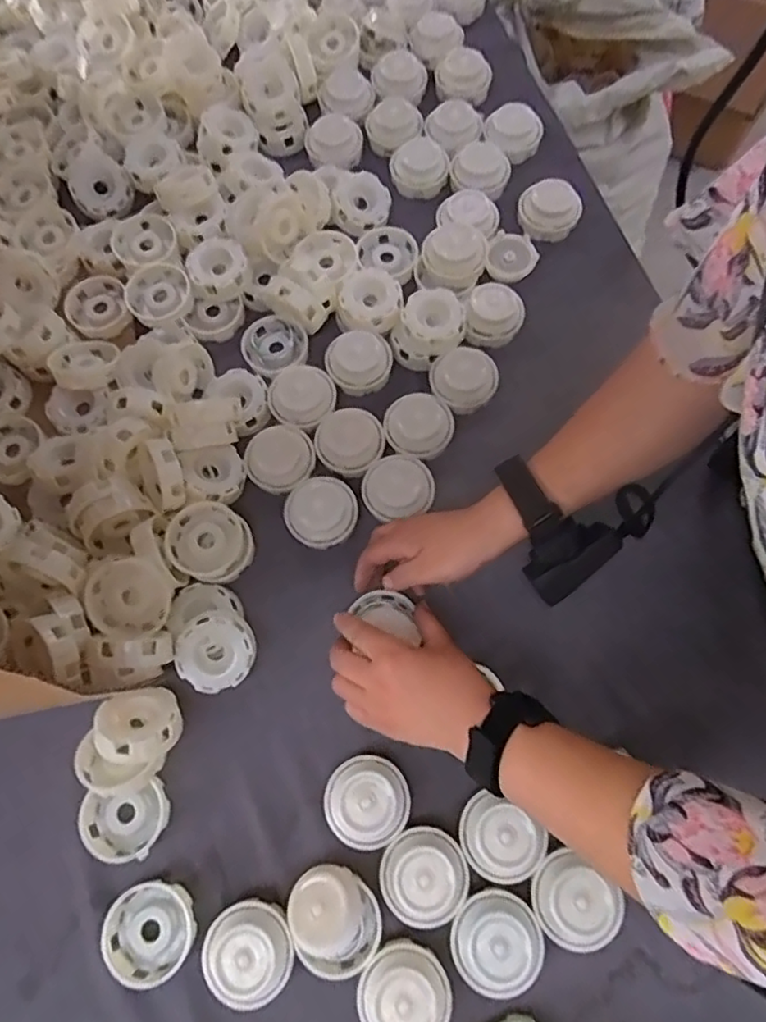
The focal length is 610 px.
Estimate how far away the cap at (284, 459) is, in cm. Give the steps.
Edge pixels: (243, 459), (315, 459)
Physical size ≈ 6.7 cm
Size in the image = 315 - 243 = 72 px
Depth = focal length · physical size / size in the image = 610 · 6.7 / 72 = 56.8 cm
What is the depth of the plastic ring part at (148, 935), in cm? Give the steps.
Edge pixels: (148, 881), (148, 990)
Physical size ≈ 8.6 cm
Size in the image = 990 - 881 = 109 px
Depth = focal length · physical size / size in the image = 610 · 8.6 / 109 = 48.1 cm
